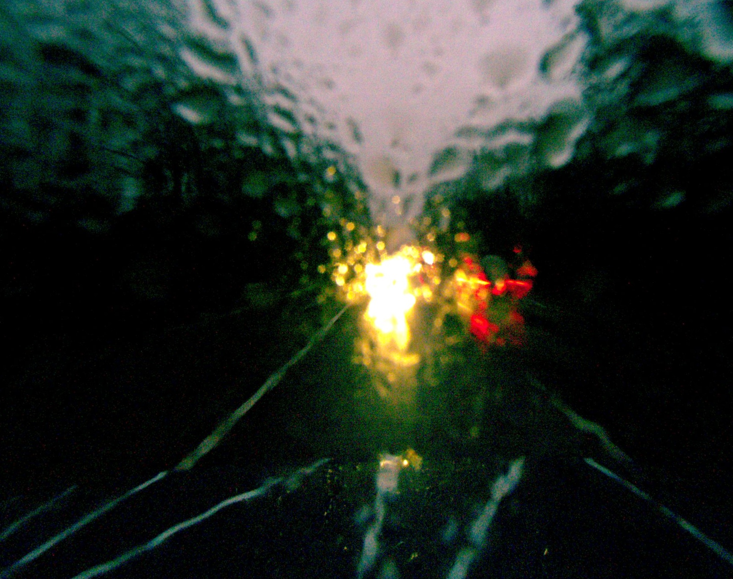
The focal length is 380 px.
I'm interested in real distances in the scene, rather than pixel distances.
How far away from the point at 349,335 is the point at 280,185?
3423 cm

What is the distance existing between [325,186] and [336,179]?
5.91 metres

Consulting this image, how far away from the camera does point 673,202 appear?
19.9 m

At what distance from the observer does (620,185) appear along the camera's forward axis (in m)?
31.0

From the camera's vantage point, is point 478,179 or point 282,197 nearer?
point 282,197

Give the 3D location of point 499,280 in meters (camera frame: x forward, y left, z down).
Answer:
(11.50, -4.07, -0.25)

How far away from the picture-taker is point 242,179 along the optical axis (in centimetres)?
2168

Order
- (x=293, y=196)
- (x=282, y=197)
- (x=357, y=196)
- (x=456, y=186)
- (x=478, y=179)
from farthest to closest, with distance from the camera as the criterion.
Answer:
(x=456, y=186) > (x=478, y=179) > (x=357, y=196) > (x=282, y=197) > (x=293, y=196)

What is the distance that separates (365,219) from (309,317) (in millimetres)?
63135

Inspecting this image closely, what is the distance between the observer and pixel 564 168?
33748 millimetres

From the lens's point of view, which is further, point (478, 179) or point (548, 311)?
point (478, 179)

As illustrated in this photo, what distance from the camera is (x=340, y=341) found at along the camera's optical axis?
27.4 ft

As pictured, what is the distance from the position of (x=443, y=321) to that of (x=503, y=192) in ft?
163

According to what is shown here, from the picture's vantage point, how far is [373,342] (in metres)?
8.08

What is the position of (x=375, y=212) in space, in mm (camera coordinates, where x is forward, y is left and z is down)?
(75087, -1775, -15135)

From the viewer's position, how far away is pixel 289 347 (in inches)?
319

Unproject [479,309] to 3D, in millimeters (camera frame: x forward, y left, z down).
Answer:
(12408, -3714, 652)

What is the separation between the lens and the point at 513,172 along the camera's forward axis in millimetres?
63596

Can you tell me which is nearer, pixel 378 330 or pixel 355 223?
pixel 378 330

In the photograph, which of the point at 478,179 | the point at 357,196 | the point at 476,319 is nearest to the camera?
the point at 476,319

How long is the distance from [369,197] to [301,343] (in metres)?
58.9

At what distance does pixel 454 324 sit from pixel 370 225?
65253 mm

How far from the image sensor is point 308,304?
16017 mm
